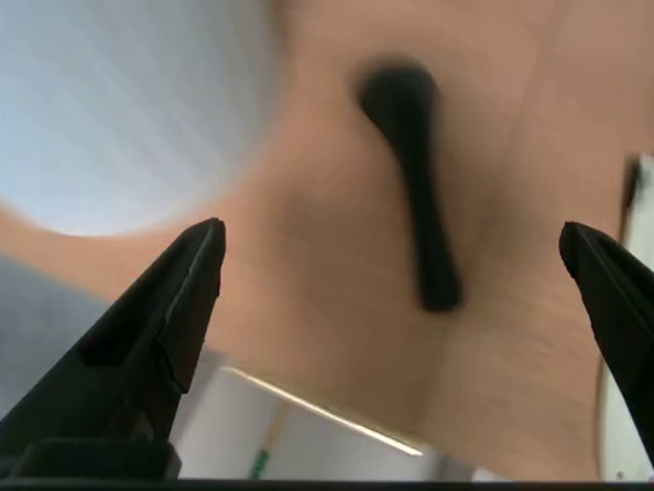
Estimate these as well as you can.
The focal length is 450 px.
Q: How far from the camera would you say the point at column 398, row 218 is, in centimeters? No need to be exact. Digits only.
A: 23
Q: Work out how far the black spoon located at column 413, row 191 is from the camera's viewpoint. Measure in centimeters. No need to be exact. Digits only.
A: 23
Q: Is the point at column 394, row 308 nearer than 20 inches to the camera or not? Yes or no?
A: Yes
